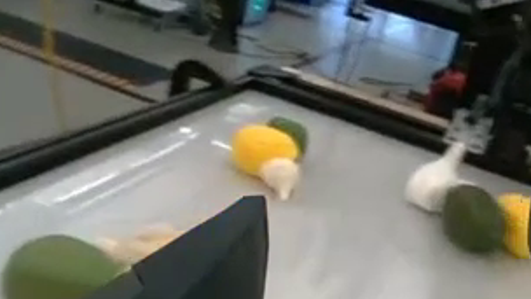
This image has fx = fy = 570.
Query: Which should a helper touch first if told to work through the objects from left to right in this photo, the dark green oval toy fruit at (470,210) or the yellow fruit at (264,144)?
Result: the yellow fruit
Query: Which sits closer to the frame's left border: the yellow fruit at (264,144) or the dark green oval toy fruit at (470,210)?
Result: the yellow fruit
